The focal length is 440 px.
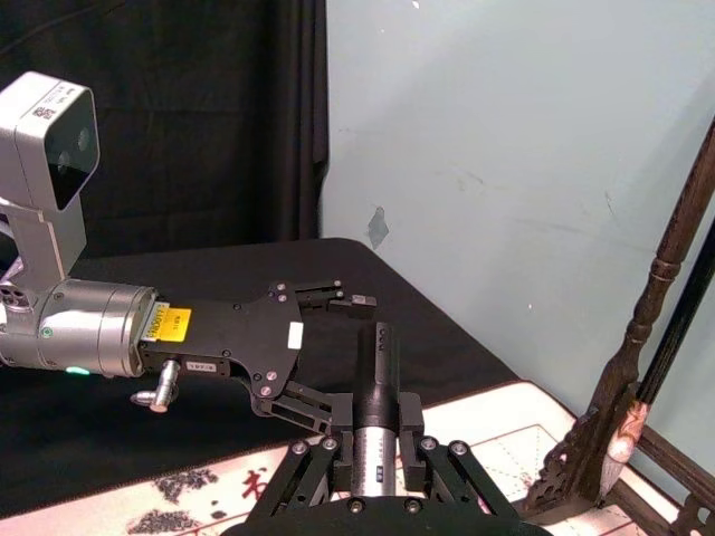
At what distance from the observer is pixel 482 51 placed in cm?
46.8

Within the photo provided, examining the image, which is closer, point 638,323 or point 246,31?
point 638,323

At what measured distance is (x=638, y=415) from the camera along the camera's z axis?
23.9cm

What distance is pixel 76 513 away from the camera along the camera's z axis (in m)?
0.29

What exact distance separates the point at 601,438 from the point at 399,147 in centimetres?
47.0

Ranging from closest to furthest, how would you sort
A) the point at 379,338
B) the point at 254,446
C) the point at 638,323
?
the point at 379,338, the point at 638,323, the point at 254,446

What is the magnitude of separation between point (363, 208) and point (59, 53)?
49.6 centimetres

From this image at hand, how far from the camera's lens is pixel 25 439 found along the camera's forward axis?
0.34 m

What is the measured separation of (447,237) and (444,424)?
0.823 feet

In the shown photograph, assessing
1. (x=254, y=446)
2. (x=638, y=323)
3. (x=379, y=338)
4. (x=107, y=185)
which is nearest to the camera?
(x=379, y=338)

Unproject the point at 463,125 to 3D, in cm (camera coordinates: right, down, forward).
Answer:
(12.6, -16.6, 51.0)

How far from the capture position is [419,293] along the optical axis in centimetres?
61.8

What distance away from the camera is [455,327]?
0.54 metres

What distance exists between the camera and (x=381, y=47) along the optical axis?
64.1 cm

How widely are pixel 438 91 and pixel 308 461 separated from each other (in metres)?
0.50

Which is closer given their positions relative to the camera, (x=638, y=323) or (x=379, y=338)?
(x=379, y=338)

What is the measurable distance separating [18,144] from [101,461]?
268mm

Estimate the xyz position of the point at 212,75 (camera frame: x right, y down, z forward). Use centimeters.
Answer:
(-23.8, -32.4, 73.3)

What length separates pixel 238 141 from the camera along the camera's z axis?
801 millimetres

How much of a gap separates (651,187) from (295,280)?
434mm

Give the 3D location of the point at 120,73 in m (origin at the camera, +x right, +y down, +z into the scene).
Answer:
(-0.354, -0.295, 0.657)

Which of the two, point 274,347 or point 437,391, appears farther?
point 437,391

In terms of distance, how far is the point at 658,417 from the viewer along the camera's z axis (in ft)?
1.14
